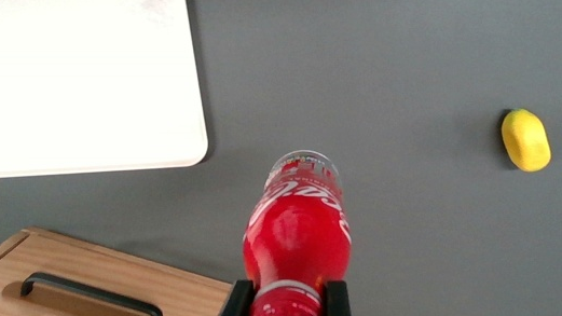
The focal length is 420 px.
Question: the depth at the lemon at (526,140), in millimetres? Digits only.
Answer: 511

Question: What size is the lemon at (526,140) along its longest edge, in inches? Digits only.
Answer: 3.1

